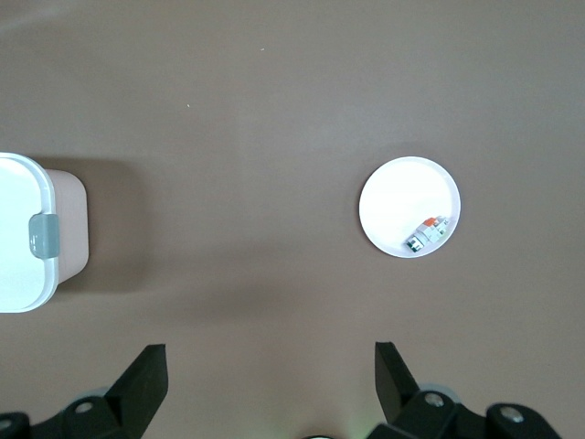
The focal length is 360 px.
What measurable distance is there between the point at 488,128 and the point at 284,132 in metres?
0.38

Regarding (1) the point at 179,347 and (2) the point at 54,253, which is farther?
(1) the point at 179,347

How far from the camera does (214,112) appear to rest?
0.64 metres

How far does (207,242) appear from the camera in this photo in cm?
66.9

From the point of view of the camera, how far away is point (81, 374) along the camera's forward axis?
0.70 m

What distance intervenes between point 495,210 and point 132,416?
2.297 feet

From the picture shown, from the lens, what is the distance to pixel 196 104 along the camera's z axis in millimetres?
642

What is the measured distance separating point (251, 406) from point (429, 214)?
1.682 ft

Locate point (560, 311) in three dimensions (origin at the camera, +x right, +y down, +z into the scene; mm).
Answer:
(519, 176, 683)

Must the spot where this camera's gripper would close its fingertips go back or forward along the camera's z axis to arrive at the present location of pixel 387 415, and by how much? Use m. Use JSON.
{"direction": "back", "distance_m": 0.032}

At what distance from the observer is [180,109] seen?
64.3 centimetres

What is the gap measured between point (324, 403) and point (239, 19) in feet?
2.45

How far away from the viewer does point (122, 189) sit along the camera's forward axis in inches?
25.92

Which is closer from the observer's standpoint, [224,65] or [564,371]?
[224,65]

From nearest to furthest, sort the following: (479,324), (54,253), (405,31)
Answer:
(54,253) → (405,31) → (479,324)

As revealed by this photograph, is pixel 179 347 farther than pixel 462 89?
Yes

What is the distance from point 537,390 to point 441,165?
493 millimetres

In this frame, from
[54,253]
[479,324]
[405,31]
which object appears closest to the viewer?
[54,253]

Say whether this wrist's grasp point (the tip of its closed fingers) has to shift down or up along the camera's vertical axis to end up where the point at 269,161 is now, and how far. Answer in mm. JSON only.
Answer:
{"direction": "up", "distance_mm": 169}

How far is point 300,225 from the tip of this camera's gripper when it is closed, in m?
0.51

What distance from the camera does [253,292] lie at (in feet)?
2.23

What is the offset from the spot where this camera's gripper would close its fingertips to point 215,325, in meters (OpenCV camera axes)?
(-0.143, 0.143, 0.522)

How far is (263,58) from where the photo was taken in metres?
0.63

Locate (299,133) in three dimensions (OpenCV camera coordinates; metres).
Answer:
(0.009, -0.159, 0.647)

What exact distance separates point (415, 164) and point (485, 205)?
158 mm

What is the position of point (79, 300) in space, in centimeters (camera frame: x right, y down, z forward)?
(-41.6, 15.4, 68.1)

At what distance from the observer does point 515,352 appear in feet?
2.27
